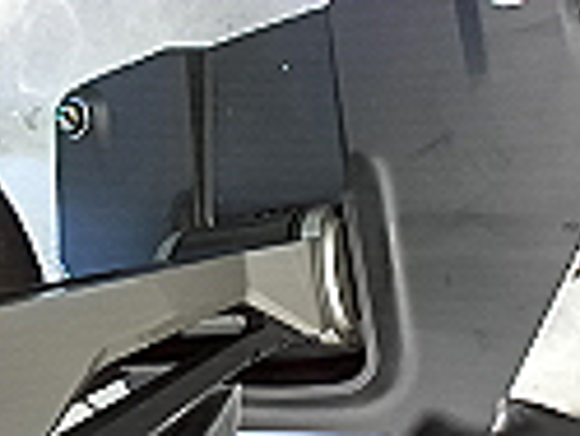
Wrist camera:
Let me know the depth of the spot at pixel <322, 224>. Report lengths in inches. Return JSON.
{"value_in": 14.0}

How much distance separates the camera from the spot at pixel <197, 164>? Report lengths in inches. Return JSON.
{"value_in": 20.8}

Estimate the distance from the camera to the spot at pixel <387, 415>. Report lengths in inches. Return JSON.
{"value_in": 14.8}

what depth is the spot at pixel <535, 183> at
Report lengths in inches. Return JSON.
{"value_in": 13.8}

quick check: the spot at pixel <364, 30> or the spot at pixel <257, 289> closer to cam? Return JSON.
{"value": "spot at pixel <257, 289>"}

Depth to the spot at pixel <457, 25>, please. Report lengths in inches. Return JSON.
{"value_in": 15.2}

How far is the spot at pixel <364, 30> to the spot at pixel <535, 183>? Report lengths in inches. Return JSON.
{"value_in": 8.8}

